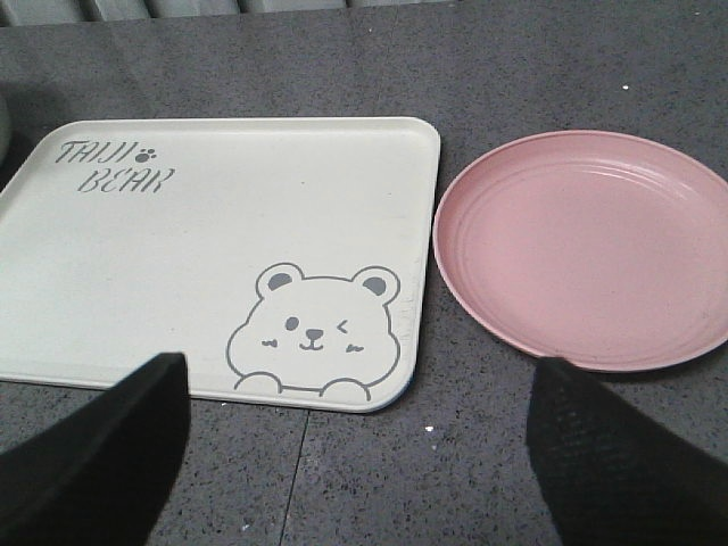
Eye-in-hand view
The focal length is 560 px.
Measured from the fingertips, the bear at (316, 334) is 25.5 cm away.
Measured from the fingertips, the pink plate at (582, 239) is 31.2 cm away.
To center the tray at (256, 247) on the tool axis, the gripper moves 7.9 cm left and 7.8 cm down.
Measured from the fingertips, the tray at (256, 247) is 32.2 cm away.
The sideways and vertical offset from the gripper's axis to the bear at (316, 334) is 2.9 cm left and 11.2 cm down.
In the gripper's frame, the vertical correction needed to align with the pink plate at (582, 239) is 5.9 cm down.
